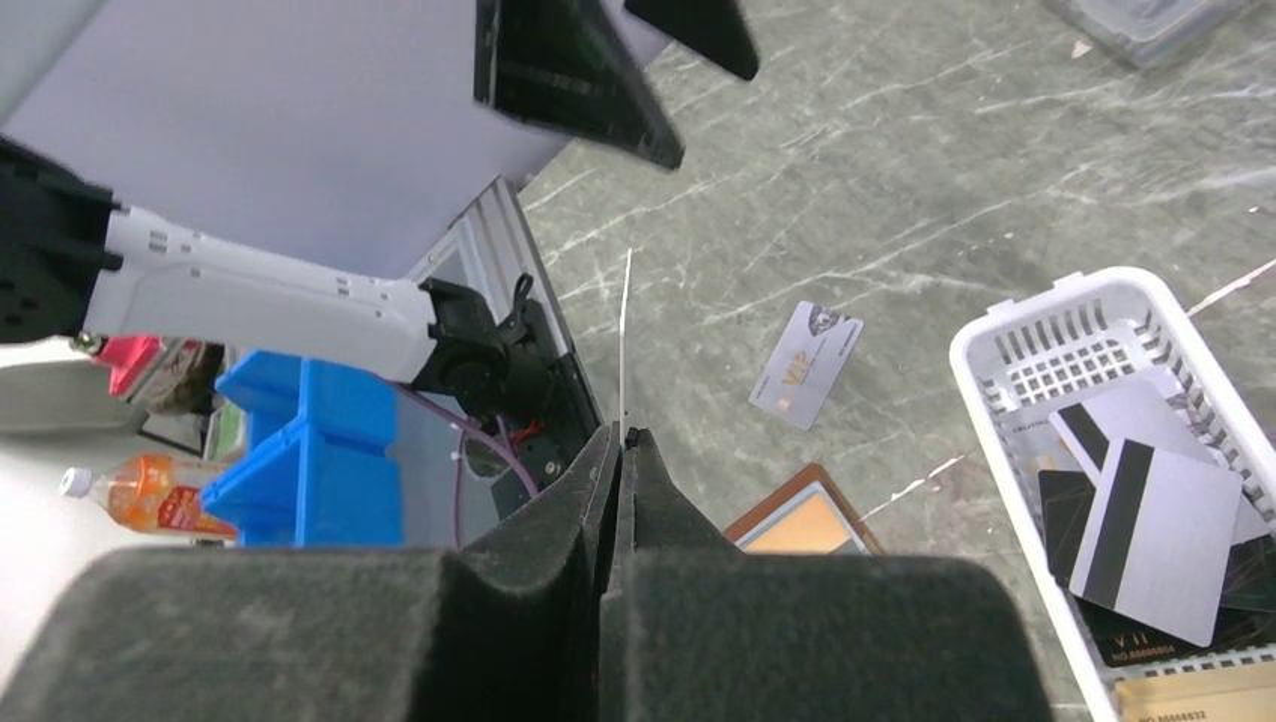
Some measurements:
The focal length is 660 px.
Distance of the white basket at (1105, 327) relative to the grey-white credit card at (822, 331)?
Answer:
6.6 inches
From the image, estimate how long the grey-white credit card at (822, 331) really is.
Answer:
3.3 inches
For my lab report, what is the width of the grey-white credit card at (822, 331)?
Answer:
1.9 inches
